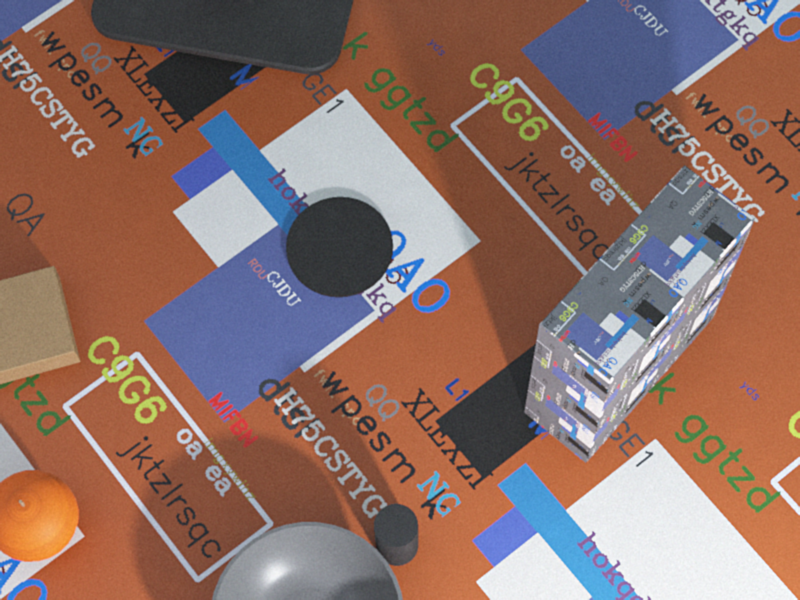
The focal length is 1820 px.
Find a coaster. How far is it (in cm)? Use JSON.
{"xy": [339, 247], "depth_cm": 148.8}
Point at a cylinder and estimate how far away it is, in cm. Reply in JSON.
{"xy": [396, 534], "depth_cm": 134.2}
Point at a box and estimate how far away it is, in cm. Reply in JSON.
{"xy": [634, 312], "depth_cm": 125.3}
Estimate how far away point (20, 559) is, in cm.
136.7
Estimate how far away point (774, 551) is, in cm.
139.7
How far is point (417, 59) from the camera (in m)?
1.55
